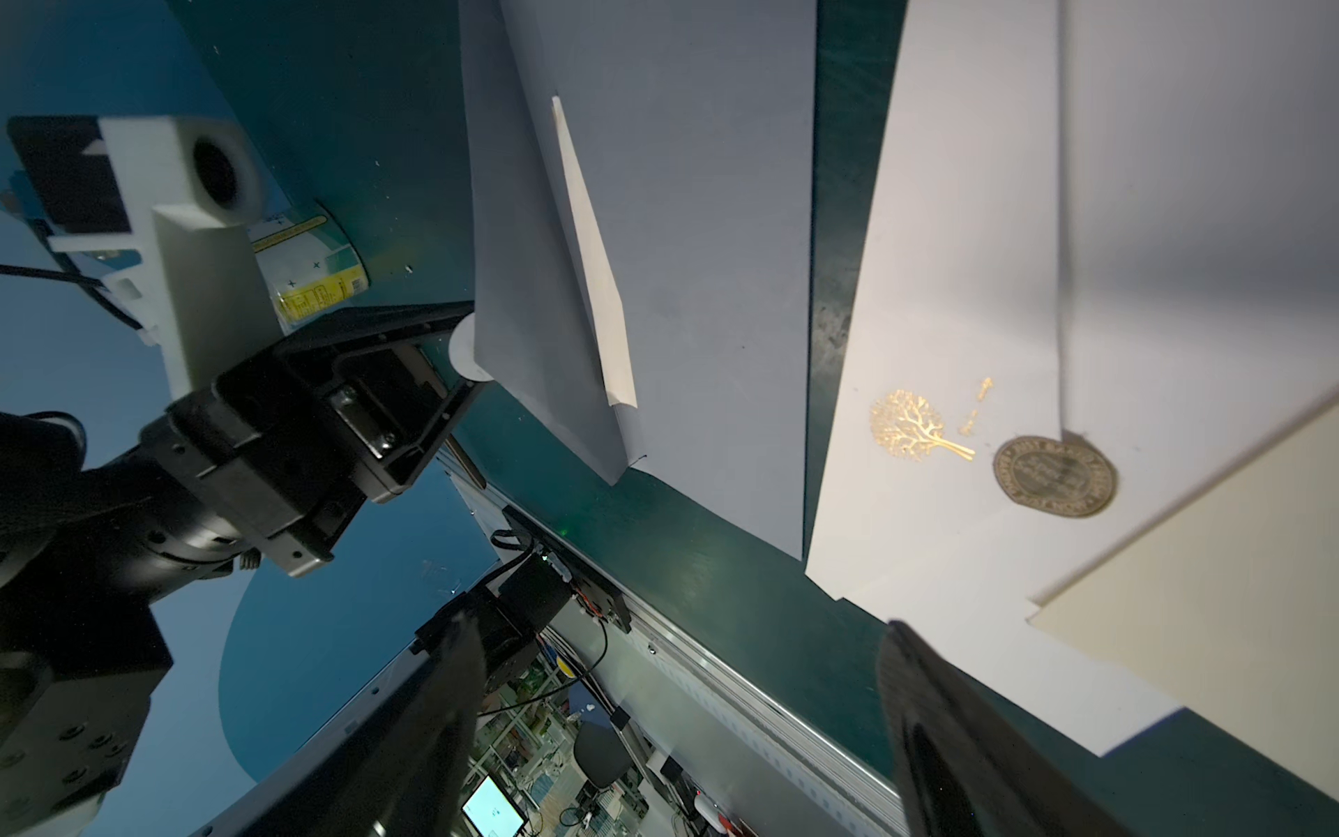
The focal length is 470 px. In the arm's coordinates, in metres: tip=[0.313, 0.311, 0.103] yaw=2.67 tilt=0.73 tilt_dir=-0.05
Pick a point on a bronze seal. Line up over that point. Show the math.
Bronze seal: at (1057, 478)
Going straight down, the gripper lands at: (860, 401)
Offset right in the picture ≈ 0.051 m
Offset up in the picture ≈ 0.005 m, after correcting for the viewing angle (in raw pixels, the point is below the landing spot)
Picture right, in the arm's axes = (cos(yaw), sin(yaw)) = (cos(2.67), sin(2.67)) = (-0.891, 0.454)
Picture up, in the arm's axes = (-sin(yaw), cos(yaw)) = (-0.454, -0.891)
Move = offset right * picture right + offset up * picture up = 0.051 * (-0.891, 0.454) + 0.005 * (-0.454, -0.891) = (-0.048, 0.019) m
Target = tip + move = (0.313, 0.311) + (-0.048, 0.019) = (0.265, 0.330) m
Length of the move = sqrt((-0.048)^2 + 0.019^2) = 0.052 m
Lined up before the move (within 0.02 m)? 0.052 >= 0.02, so no
